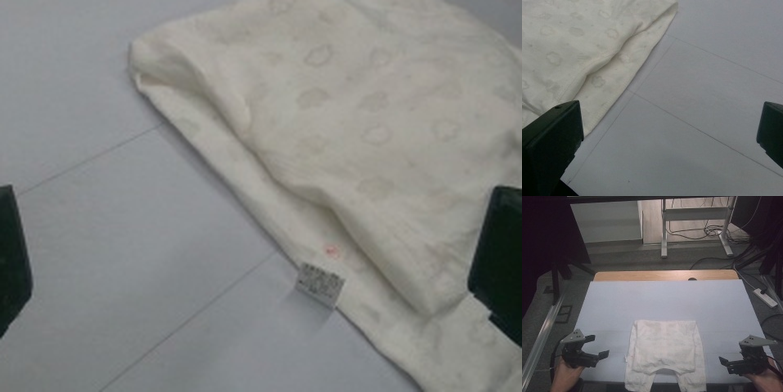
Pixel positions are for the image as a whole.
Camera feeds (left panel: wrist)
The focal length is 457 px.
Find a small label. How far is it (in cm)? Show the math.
Location: (319, 283)
Endpoints: (297, 277), (339, 294)
Span in pixels = sqrt((339 - 297)^2 + (294 - 277)^2) = 45 px
Physical span ≈ 1.9 cm
Depth = focal length * physical span / span in pixels = 457 * 1.9 / 45 = 19.3 cm
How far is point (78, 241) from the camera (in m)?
0.197
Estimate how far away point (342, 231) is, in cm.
22.6
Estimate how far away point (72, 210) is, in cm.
20.4
